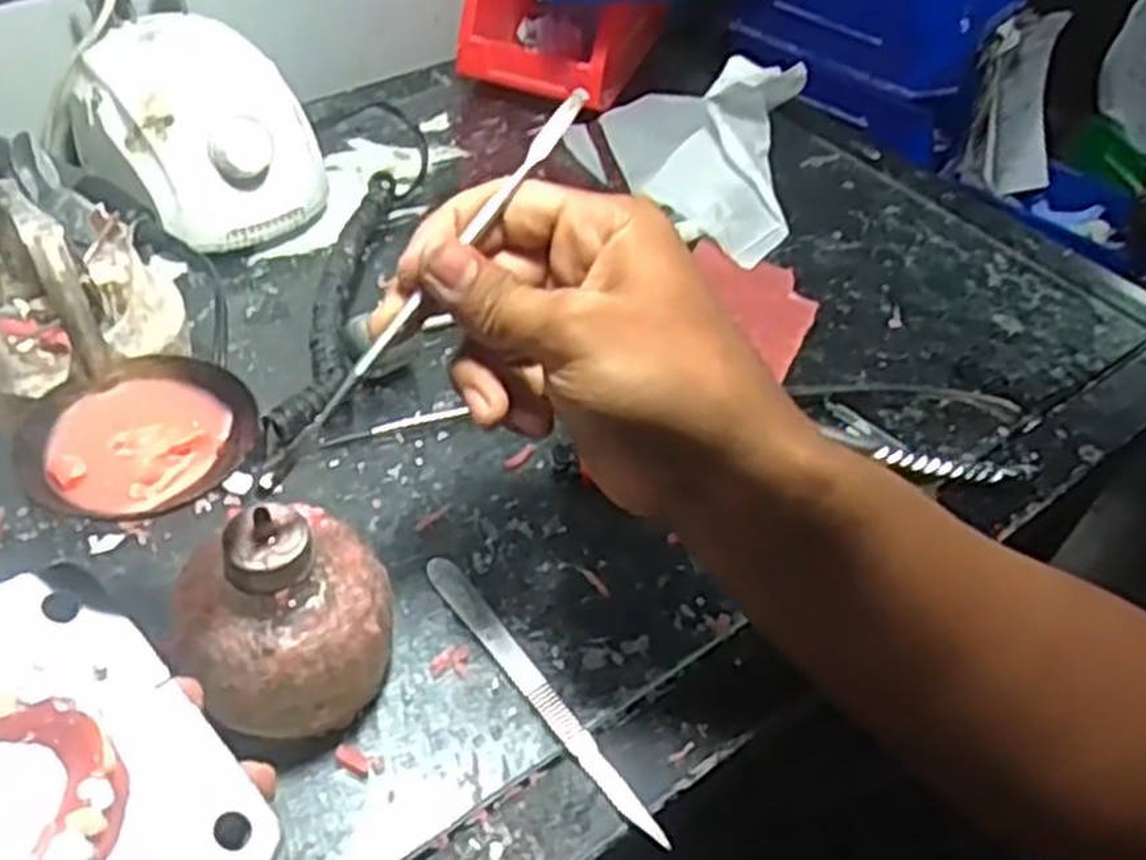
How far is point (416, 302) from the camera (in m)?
0.32
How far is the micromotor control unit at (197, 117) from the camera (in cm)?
55.2
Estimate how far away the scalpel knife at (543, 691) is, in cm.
36.9
